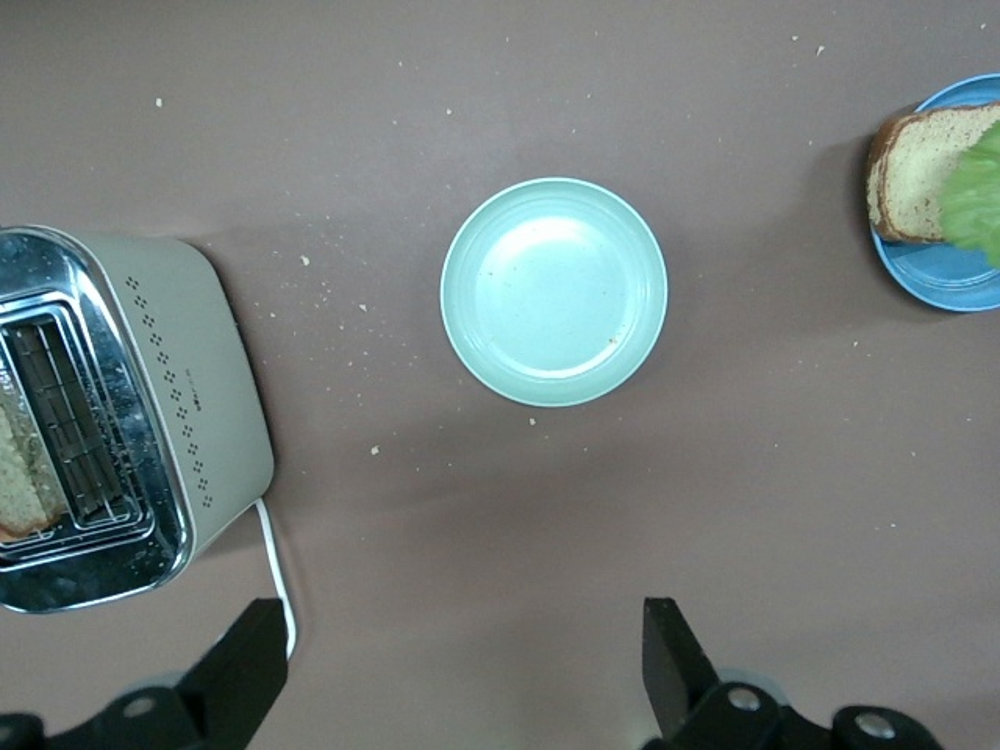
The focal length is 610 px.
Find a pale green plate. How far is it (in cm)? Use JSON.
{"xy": [553, 289], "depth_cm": 54.6}
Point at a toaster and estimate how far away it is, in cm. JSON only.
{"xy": [171, 407], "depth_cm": 40.4}
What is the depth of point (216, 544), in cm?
58.8
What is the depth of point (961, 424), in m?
0.58
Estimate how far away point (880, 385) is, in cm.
57.3
